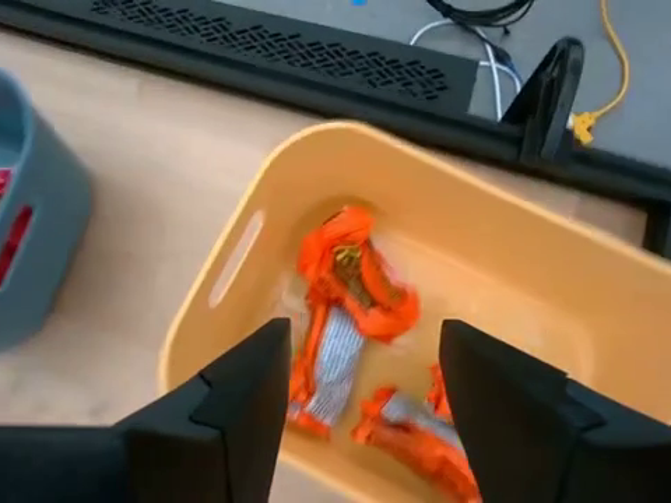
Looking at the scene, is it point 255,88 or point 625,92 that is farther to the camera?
point 625,92

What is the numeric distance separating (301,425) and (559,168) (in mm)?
195

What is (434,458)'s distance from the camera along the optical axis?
0.211m

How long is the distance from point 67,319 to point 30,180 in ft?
0.304

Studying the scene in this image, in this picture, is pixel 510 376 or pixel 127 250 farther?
pixel 127 250

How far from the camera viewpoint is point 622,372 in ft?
0.733

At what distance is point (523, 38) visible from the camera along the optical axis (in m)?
1.256

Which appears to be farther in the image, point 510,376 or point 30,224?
point 30,224

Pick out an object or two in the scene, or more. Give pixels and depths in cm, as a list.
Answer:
- yellow bin (603, 302): 21.9 cm

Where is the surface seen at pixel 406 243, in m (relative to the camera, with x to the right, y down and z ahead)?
(0.039, -0.004, 0.255)

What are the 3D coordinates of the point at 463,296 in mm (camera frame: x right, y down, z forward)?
(70, 25, 250)

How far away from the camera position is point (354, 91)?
0.264 meters

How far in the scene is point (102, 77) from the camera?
0.282 meters

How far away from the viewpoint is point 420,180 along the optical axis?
0.660 feet

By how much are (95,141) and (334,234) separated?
0.164 meters

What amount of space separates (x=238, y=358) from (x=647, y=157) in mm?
1403

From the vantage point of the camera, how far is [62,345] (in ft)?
0.818

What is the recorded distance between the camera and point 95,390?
245mm
